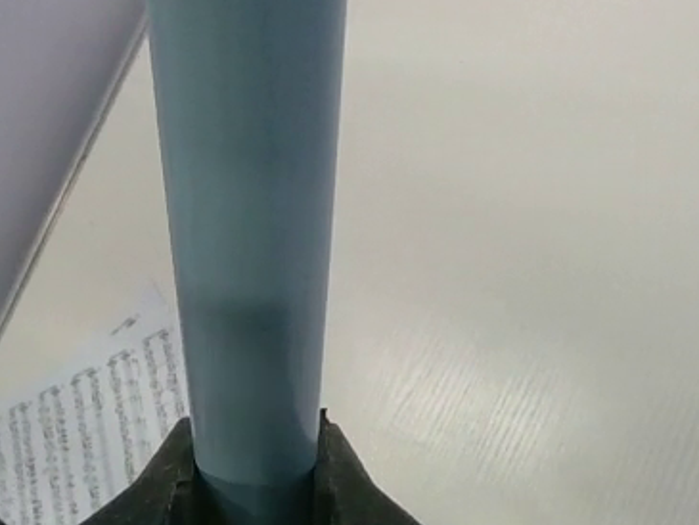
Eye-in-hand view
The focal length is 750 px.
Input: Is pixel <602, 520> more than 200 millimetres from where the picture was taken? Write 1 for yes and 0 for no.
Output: 1
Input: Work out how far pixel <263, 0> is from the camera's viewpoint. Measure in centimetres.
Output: Looks like 6.7 centimetres.
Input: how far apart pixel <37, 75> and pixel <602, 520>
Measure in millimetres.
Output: About 659 millimetres.
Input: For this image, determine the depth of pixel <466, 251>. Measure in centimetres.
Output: Roughly 55.3 centimetres.
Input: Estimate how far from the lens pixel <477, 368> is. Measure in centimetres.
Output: It's roughly 52.0 centimetres from the lens.
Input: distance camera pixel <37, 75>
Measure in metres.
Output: About 0.760 metres from the camera.
